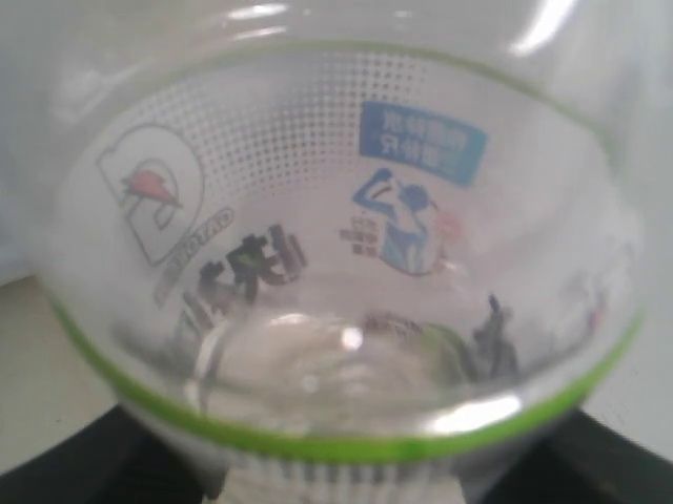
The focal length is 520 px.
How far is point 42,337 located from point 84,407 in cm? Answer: ~2.7 cm
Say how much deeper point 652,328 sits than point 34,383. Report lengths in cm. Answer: ~8.0 cm
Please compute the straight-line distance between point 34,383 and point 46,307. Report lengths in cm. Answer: ~2.8 cm
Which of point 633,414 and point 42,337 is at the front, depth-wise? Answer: point 42,337
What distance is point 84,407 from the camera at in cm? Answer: ~16.4 cm
